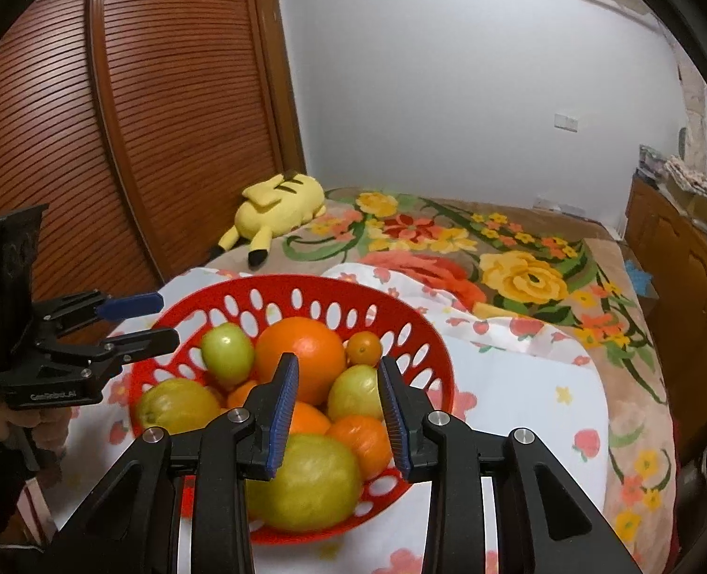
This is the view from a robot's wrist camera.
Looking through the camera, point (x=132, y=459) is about 1.9in away.
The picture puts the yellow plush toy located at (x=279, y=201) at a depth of 39.5in.
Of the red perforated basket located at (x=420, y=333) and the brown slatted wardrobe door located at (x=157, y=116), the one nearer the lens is the red perforated basket.
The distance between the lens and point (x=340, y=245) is 40.8in.
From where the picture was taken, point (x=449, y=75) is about 55.0in away.
